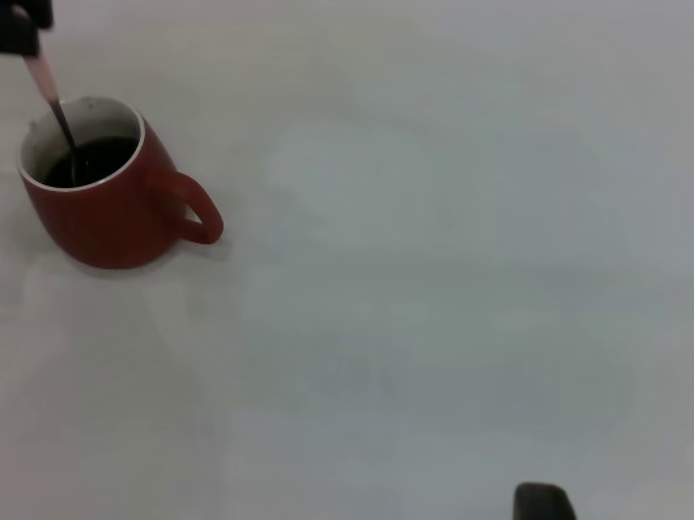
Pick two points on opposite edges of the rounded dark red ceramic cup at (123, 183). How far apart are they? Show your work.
Actual size ≈ 9.7 cm
Opposite edges: (55, 241), (164, 149)
Size in pixels = sqrt((164 - 55)^2 + (241 - 149)^2) = 143 px
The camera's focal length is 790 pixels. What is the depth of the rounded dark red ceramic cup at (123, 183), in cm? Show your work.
Distance = focal length * actual size / size in pixels = 790 * 9.7 / 143 = 53.6 cm
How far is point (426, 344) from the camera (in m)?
0.532
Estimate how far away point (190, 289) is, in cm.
55.2
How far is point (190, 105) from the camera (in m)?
0.629
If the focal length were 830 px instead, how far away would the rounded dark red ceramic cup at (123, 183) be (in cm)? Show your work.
Distance = focal length * actual size / size in pixels = 830 * 9.7 / 143 = 56.3 cm
